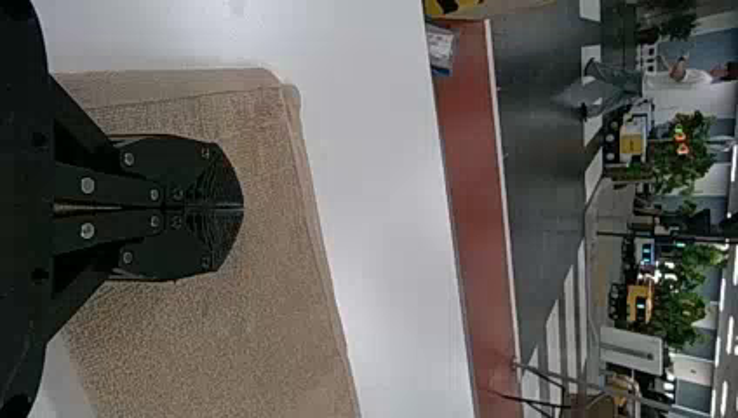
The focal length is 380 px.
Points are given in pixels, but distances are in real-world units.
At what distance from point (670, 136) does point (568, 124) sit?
4.937 metres

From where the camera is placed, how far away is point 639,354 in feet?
20.207

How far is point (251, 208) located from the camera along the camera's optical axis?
0.832ft

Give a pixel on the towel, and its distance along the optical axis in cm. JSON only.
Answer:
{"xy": [225, 347], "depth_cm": 24.3}

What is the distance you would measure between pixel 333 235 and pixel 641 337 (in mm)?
7791

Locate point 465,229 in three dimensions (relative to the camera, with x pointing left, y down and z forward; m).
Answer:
(-0.629, 0.141, 2.461)

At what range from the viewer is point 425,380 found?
0.445 meters

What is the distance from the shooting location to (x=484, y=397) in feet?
9.254

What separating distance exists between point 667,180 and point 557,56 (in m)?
4.711

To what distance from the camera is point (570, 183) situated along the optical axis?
5.149 meters

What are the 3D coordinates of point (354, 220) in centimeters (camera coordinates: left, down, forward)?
(1.3, 1.1, 33.6)

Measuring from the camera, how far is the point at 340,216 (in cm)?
32.3

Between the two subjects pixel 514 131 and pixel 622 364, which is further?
pixel 622 364

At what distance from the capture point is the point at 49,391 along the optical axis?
0.579ft

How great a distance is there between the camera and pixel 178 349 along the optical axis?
22.0cm

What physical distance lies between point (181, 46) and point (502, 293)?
319.5cm

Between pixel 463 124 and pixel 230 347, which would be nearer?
pixel 230 347

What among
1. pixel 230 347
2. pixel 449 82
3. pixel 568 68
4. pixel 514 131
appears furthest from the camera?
pixel 568 68
